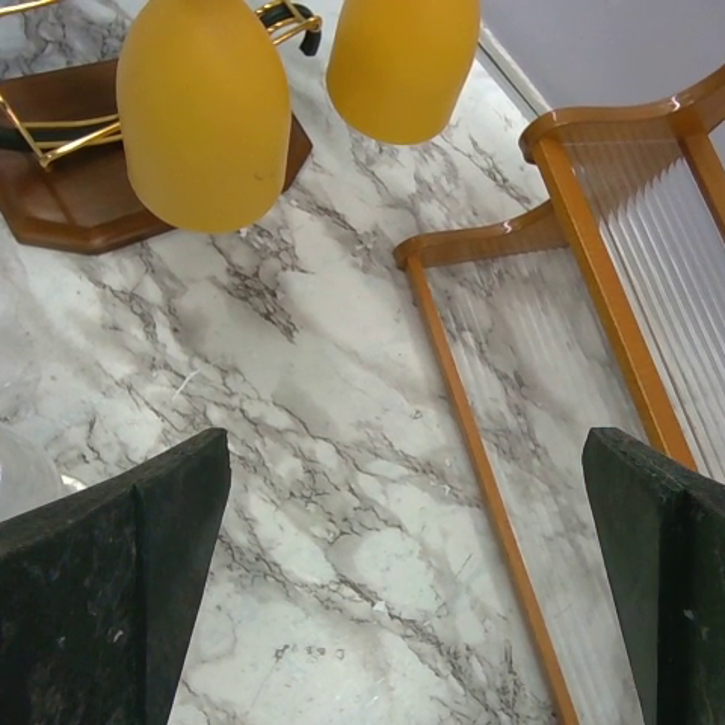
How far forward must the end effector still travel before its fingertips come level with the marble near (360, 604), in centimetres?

4.4 centimeters

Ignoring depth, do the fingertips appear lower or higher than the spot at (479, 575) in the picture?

higher

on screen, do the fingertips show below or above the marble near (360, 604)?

above

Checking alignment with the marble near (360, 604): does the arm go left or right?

left

